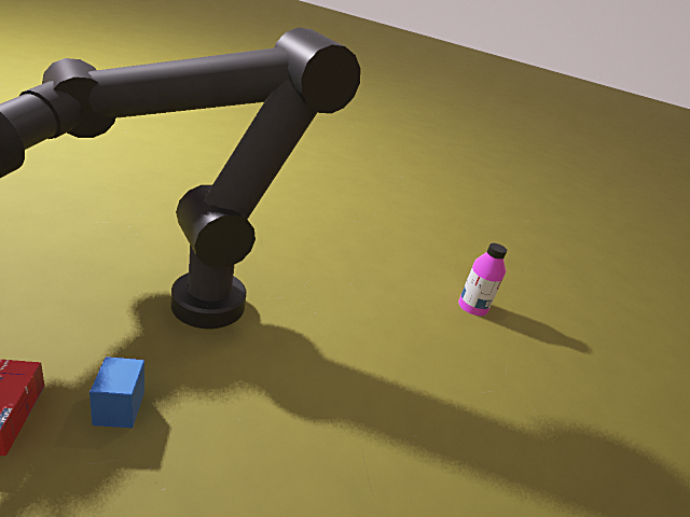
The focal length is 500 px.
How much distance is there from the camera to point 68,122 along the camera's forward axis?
626 mm

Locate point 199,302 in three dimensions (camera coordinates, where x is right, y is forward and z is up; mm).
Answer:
(-201, 692, -60)

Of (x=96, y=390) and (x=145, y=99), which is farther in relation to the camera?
(x=145, y=99)

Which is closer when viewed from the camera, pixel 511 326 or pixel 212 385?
pixel 212 385

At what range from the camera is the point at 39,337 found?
62.4 centimetres

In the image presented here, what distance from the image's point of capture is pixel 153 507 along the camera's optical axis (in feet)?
1.566

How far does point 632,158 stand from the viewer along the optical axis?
211.4cm

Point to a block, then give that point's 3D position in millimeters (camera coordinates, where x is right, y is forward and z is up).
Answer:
[118, 392], at (-234, 515, -139)

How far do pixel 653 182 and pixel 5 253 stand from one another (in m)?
2.018

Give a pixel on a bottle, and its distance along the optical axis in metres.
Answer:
(484,281), 0.834 metres

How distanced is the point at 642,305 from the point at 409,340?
573 mm

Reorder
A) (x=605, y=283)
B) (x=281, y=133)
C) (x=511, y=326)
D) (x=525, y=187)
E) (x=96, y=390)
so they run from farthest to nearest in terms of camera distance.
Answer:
(x=525, y=187) > (x=605, y=283) > (x=511, y=326) > (x=281, y=133) > (x=96, y=390)

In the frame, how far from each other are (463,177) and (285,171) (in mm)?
550

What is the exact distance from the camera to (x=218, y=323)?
69.6 centimetres

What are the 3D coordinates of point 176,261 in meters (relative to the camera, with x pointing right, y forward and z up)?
(-0.277, 0.820, -0.004)

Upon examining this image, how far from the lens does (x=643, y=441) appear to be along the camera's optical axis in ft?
2.271

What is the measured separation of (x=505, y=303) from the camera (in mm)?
923

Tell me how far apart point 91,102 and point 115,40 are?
161.2cm

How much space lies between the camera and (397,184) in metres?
1.309
